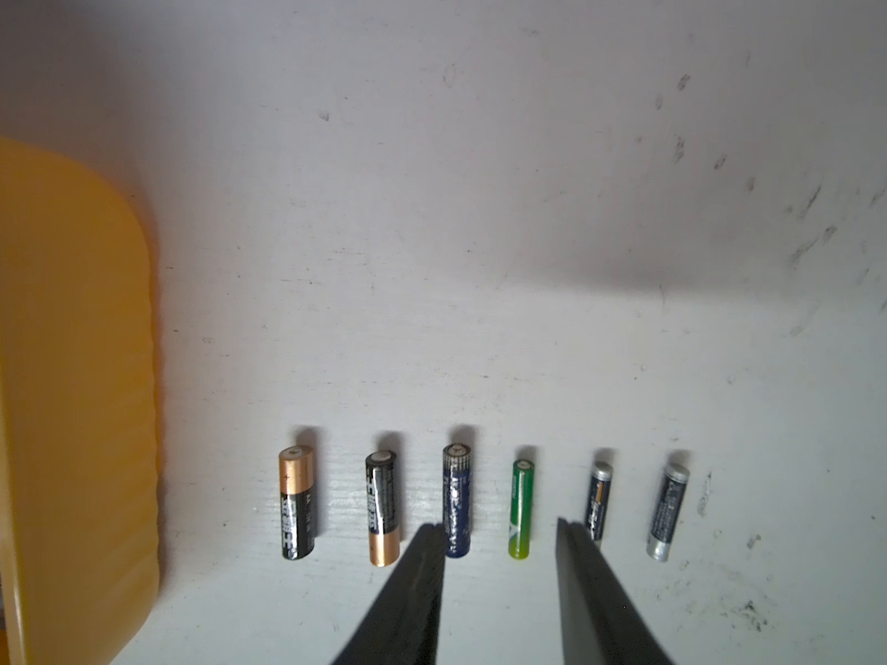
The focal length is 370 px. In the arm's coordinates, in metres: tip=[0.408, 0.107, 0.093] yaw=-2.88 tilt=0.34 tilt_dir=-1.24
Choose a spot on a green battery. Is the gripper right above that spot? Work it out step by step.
Green battery: pixel (523, 467)
Where the gripper would land: (501, 423)
Offset right in the image ≈ 0.010 m
Offset up in the image ≈ -0.017 m
Image right, in the arm's axes = (cos(yaw), sin(yaw)) = (cos(-2.88), sin(-2.88)) = (-0.966, -0.259)
Image up, in the arm's axes = (-sin(yaw), cos(yaw)) = (0.259, -0.966)
Move = offset right · image right + offset up · image up = 0.010 · (-0.966, -0.259) + (-0.017) · (0.259, -0.966) = (-0.014, 0.014) m
Goal = tip + move = (0.408, 0.107) + (-0.014, 0.014) = (0.394, 0.121) m
Distance to move = √((-0.014)² + 0.014²) = 0.01980 m
Lined up (within 0.02 m)? 0.01980 < 0.02, so yes
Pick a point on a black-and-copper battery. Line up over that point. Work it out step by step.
Black-and-copper battery: pixel (298, 455)
Where the gripper would land: (501, 423)
Offset right in the image ≈ -0.094 m
Offset up in the image ≈ -0.013 m
Image right, in the arm's axes = (cos(yaw), sin(yaw)) = (cos(-2.88), sin(-2.88)) = (-0.966, -0.259)
Image up, in the arm's axes = (-sin(yaw), cos(yaw)) = (0.259, -0.966)
Move = offset right · image right + offset up · image up = -0.094 · (-0.966, -0.259) + (-0.013) · (0.259, -0.966) = (0.087, 0.037) m
Goal = tip + move = (0.408, 0.107) + (0.087, 0.037) = (0.495, 0.144) m
Distance to move = √(0.087² + 0.037²) = 0.095 m
Already lined up (within 0.02 m)? 0.095 ≥ 0.02, so no
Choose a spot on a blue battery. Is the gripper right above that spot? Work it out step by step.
Blue battery: pixel (457, 453)
Where the gripper would land: (501, 423)
Offset right in the image ≈ -0.021 m
Offset up in the image ≈ -0.011 m
Image right, in the arm's axes = (cos(yaw), sin(yaw)) = (cos(-2.88), sin(-2.88)) = (-0.966, -0.259)
Image up, in the arm's axes = (-sin(yaw), cos(yaw)) = (0.259, -0.966)
Move = offset right · image right + offset up · image up = -0.021 · (-0.966, -0.259) + (-0.011) · (0.259, -0.966) = (0.017, 0.016) m
Goal = tip + move = (0.408, 0.107) + (0.017, 0.016) = (0.425, 0.123) m
Distance to move = √(0.017² + 0.016²) = 0.023 m
Lined up (within 0.02 m)? 0.023 ≥ 0.02, so no
